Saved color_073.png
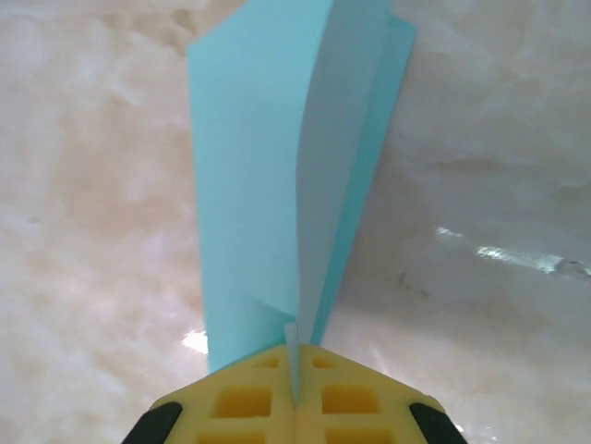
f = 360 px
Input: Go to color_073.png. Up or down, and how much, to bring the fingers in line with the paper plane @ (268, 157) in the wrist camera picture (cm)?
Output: Estimate: 3.3 cm up.
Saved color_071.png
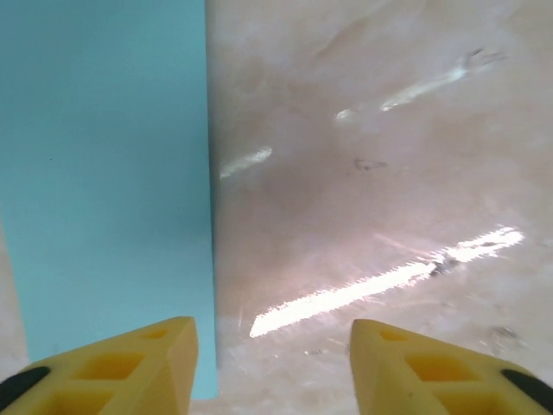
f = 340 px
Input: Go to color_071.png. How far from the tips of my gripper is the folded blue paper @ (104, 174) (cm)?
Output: 9.7 cm in a straight line.
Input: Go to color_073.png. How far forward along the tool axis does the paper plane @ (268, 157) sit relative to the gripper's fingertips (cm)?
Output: Something like 7.7 cm.
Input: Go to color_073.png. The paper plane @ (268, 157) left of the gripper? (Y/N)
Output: Y.
